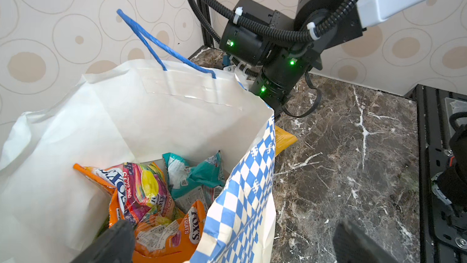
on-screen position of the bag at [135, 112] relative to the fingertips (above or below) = above
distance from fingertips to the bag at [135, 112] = 29.1 cm
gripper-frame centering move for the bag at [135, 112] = left 16.0 cm, down 6.2 cm
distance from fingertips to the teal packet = 26.6 cm
